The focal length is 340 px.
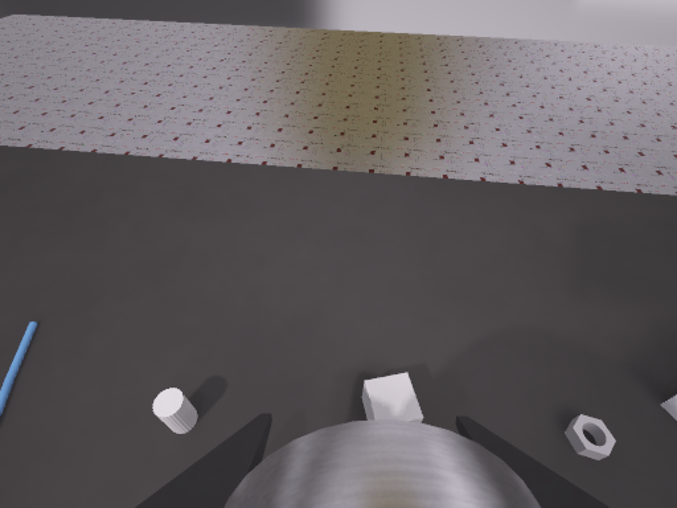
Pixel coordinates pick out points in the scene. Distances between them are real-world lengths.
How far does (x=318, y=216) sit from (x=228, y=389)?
0.585 feet

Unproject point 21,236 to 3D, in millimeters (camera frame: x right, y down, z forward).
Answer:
(-287, -16, 311)

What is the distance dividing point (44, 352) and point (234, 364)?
131mm

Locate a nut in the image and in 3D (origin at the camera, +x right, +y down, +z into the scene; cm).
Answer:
[595, 431], at (15.0, 10.4, 20.0)

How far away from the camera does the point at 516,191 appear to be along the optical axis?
0.371 m

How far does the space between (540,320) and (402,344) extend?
0.108m

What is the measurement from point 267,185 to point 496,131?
2.373m

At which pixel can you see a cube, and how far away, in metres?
(390, 398), 0.190 metres

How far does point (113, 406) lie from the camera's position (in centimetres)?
21.0

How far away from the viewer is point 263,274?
0.285m

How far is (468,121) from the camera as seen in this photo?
7.914 ft

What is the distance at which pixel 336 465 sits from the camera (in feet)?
0.214

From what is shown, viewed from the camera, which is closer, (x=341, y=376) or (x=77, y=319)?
(x=341, y=376)

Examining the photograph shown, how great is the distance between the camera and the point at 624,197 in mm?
366

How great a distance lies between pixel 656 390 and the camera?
22.2cm

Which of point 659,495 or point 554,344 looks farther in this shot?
point 554,344

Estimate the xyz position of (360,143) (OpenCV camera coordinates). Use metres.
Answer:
(0.138, -0.699, 2.171)

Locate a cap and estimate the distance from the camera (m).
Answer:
(175,410), 0.182 m

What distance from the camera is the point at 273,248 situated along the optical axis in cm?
30.6

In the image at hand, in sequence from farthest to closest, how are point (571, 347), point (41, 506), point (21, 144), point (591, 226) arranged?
point (21, 144) → point (591, 226) → point (571, 347) → point (41, 506)
